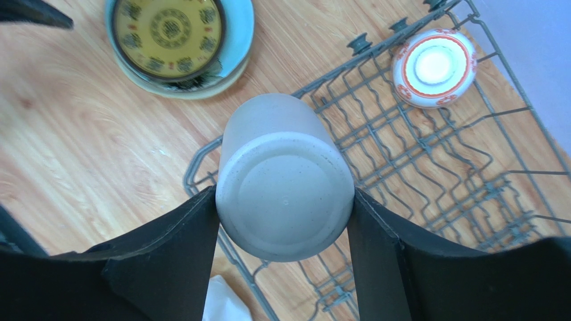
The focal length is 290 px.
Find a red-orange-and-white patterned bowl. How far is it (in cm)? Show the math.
Location: (435, 63)
Edges: (434, 29), (434, 108)
Size in the image = 108 − 29 = 79 px
Actual size ≈ 10.4 cm
Distance = focal length × actual size ÷ size in the image = 290 × 10.4 ÷ 79 = 38.2 cm
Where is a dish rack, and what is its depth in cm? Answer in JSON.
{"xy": [504, 228], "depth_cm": 45.7}
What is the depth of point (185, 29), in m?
0.40
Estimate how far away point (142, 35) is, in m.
0.39
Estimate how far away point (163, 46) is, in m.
0.39
